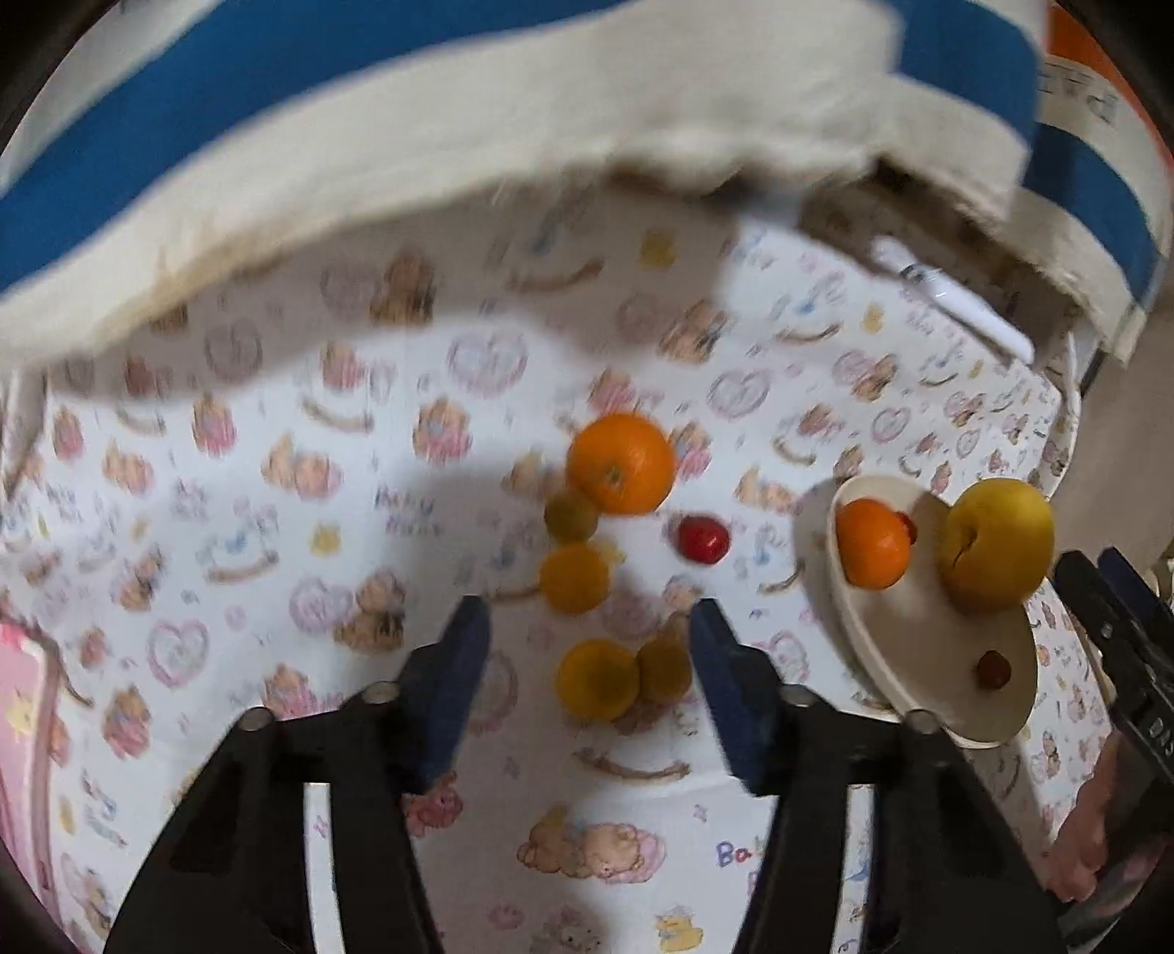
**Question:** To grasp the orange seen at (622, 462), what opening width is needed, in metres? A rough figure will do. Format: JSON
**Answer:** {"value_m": 0.05}

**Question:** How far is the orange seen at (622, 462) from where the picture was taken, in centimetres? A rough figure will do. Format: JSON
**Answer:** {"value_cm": 20}

